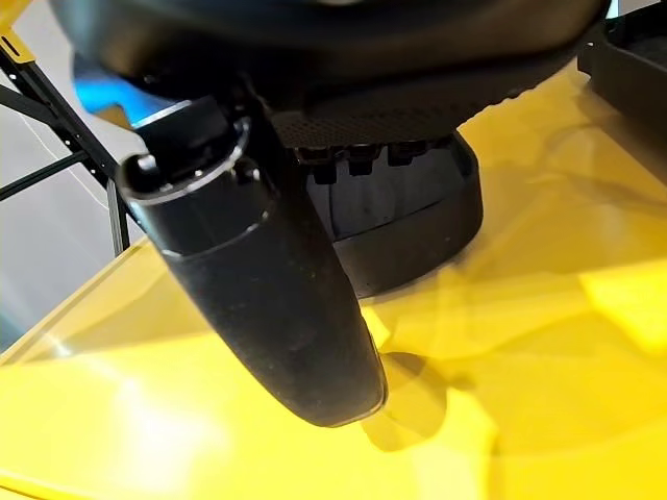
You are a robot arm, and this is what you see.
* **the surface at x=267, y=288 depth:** 2.2 in.
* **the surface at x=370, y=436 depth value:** 4.6 in.
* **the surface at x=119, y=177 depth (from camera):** 2.1 in.
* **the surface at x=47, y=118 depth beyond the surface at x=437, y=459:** 18.9 in.
